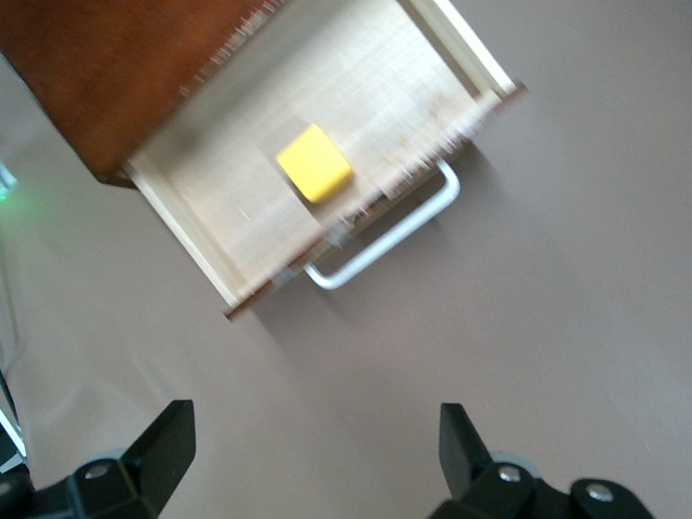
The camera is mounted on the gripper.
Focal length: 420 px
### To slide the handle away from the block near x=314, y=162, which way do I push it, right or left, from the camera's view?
right

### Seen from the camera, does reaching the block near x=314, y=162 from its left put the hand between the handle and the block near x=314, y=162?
no

